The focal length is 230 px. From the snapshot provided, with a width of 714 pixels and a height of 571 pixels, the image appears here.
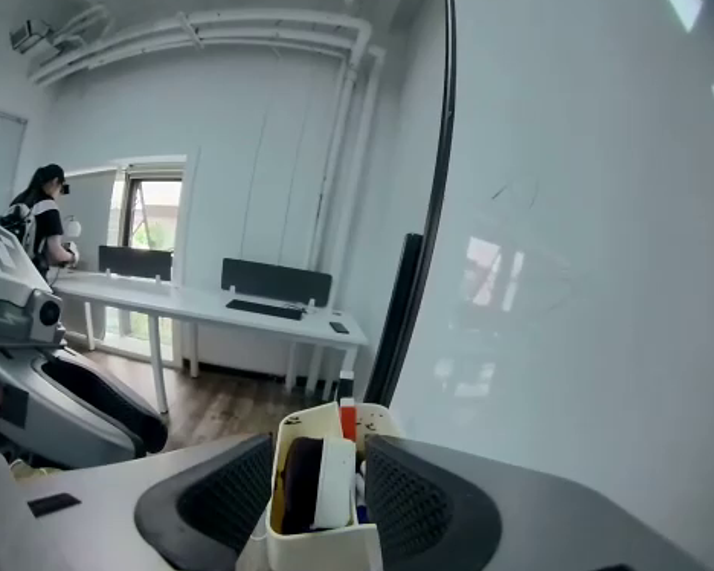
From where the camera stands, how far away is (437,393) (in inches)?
5.62

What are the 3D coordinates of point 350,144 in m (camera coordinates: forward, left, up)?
(1.707, 0.030, 1.107)

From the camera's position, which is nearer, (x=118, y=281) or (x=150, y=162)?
(x=118, y=281)

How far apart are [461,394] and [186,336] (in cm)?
205.5

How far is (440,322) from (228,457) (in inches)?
5.91

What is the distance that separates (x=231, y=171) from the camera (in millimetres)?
1554

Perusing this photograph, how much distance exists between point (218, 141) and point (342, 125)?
963 millimetres

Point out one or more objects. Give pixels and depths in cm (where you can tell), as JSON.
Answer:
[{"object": "red-tipped pen", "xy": [345, 422], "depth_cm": 17.7}, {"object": "whiteboard box", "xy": [324, 547]}, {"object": "eraser", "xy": [299, 483], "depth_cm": 10.4}]

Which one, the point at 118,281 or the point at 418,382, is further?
the point at 118,281

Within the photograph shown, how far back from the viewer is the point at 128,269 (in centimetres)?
137.1

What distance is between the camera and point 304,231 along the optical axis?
5.656ft

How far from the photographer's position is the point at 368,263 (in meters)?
1.82

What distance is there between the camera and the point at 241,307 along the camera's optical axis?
1.28m

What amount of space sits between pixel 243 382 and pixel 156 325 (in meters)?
0.92

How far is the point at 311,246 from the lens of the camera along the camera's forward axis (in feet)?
5.71

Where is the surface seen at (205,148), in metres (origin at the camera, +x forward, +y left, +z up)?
(1.484, 1.141, 1.127)

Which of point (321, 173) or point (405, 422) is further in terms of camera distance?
point (321, 173)

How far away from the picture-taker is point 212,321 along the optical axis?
3.439 ft
